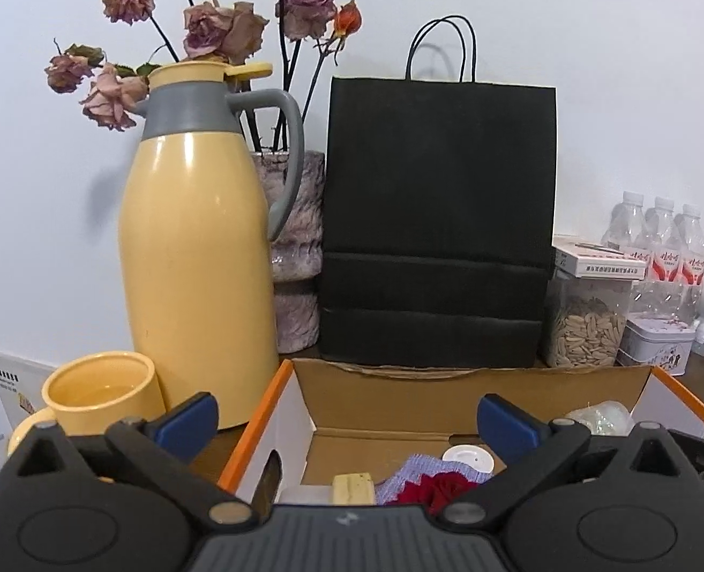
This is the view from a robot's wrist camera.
(1) is the black paper bag at pixel <436, 221> nearer to camera compared to the yellow thermos at pixel <192, 259>
Write 1 for yes and 0 for no.
Solution: 0
(2) the depth at the pale block at pixel <354, 488> (mm)? No need to be exact. Just the number.
Solution: 186
(3) What's the z-distance of the point at <490, 305> from the camera (mm)? No need to be exact. Just the number.
Solution: 430
(4) The open cardboard box at pixel <381, 389> is how far from the camera (mm)? No need to be exact. Just the number.
Solution: 307
(5) how far away is the point at <409, 47> from the yellow thermos at pixel <192, 259>
Report lengths in mm. No need to be exact. Just the number.
Solution: 407
(6) distance from camera to the point at <121, 376> (mm)? No need to be exact. Just the number.
Solution: 286
